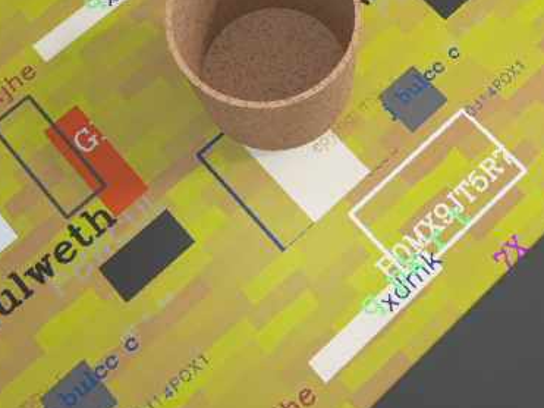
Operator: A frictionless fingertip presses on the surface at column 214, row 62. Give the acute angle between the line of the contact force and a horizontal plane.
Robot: Approximately 89°.
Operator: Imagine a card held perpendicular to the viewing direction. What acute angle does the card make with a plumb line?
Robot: Approximately 80°.
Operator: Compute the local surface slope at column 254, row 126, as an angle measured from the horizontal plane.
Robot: Approximately 90°.
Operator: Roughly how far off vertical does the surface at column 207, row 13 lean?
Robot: Approximately 0°.
